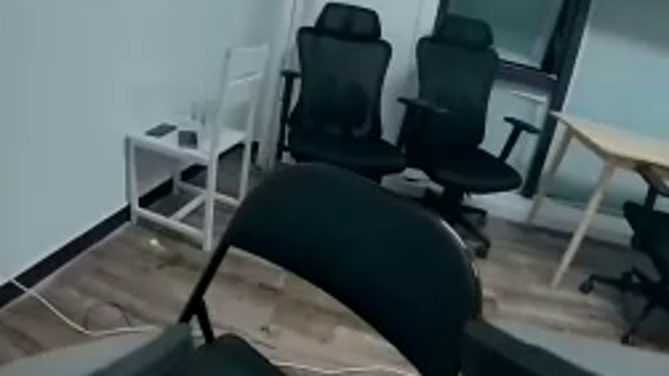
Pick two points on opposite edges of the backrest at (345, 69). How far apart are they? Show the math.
True size: about 46.4 cm
Edge pixels: (299, 65), (384, 73)
Size in pixels = sqrt((384 - 299)^2 + (73 - 65)^2) = 85 px
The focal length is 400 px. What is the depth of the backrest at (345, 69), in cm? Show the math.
Depth = focal length * true size / size in pixels = 400 * 46.4 / 85 = 218.4 cm
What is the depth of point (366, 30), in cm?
217.1
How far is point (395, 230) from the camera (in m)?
0.565
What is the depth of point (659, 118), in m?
2.440
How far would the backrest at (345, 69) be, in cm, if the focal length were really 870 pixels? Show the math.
Depth = focal length * true size / size in pixels = 870 * 46.4 / 85 = 474.9 cm
